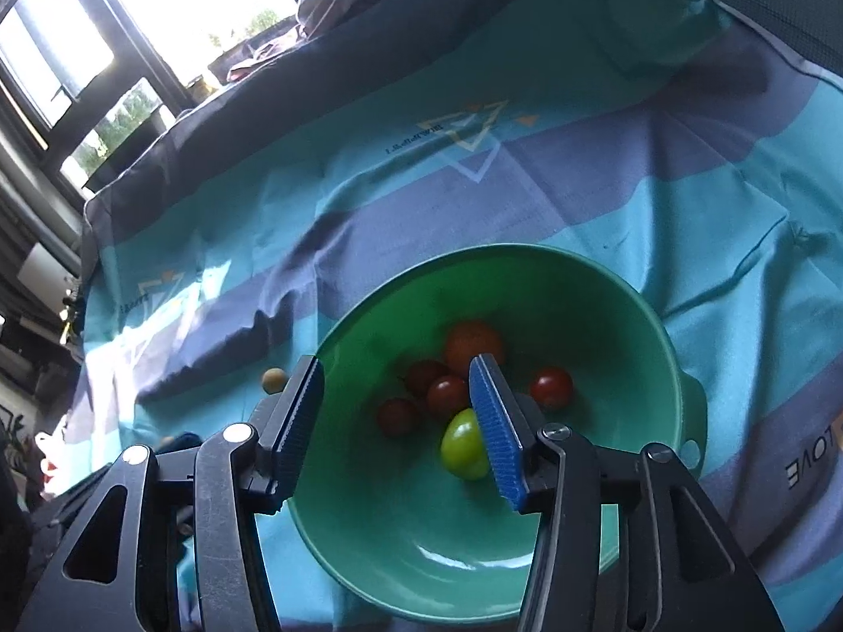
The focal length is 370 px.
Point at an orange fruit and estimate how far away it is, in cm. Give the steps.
Pixel: (469, 339)
Edges: (443, 359), (499, 334)
Span in pixels = √((499 − 443)² + (359 − 334)²) = 61 px
Actual span ≈ 4.1 cm
Distance from the camera = focal length × actual span / span in pixels = 370 × 4.1 / 61 = 24.9 cm
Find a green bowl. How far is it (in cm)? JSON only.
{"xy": [656, 336], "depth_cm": 13.3}
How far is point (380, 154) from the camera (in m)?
0.509
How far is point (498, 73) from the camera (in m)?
0.482
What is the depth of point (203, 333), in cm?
41.8
